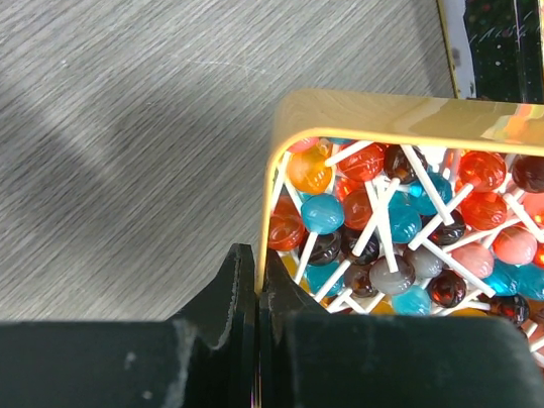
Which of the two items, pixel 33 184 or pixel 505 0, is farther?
pixel 505 0

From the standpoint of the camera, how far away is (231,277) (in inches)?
4.22

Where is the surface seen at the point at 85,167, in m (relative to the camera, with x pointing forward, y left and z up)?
(0.156, 0.075, 0.015)

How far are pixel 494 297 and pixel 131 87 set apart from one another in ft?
0.59

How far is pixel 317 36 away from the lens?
20.1 cm

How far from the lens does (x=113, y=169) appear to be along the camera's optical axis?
6.38 inches

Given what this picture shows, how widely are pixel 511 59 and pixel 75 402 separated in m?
0.27

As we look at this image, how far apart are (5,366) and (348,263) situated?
141mm

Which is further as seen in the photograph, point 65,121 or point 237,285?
point 65,121

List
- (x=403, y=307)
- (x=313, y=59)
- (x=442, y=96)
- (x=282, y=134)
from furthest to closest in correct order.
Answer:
(x=442, y=96) > (x=313, y=59) > (x=403, y=307) > (x=282, y=134)

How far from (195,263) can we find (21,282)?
0.240 feet

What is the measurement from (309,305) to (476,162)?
0.10 metres

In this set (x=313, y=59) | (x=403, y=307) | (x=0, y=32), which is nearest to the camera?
(x=0, y=32)

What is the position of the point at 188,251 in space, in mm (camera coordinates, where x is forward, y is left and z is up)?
(189, 40, -23)

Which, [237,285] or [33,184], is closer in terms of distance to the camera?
[237,285]

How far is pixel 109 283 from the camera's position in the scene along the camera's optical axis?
17.2 centimetres

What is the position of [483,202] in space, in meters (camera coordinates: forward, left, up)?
(0.157, -0.084, 0.001)

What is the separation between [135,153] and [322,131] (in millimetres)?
100

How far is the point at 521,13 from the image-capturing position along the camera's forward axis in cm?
20.9

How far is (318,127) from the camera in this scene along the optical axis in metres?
0.09

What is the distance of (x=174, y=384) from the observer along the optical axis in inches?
1.36

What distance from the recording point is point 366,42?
218 mm

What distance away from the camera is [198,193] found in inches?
7.29
